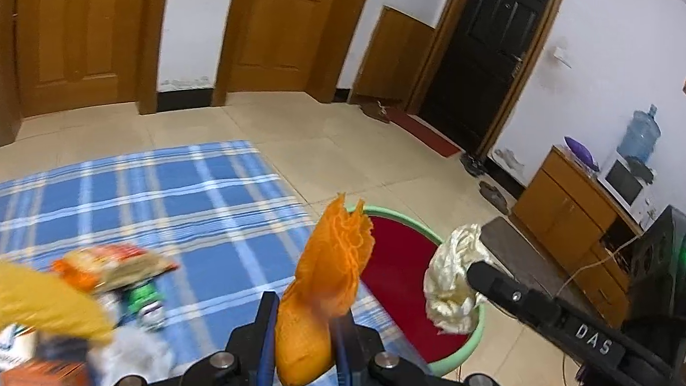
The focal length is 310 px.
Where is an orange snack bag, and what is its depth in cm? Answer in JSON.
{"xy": [333, 294], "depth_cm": 10.1}
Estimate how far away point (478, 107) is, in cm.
225.0
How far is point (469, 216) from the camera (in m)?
1.61
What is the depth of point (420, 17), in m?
2.07
